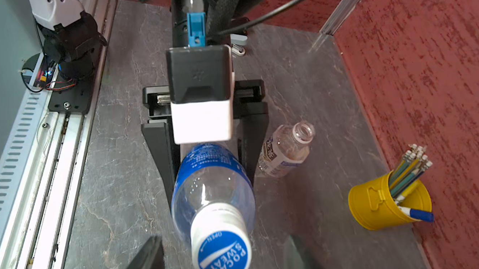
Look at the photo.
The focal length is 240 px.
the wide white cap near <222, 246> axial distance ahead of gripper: 1 centimetre
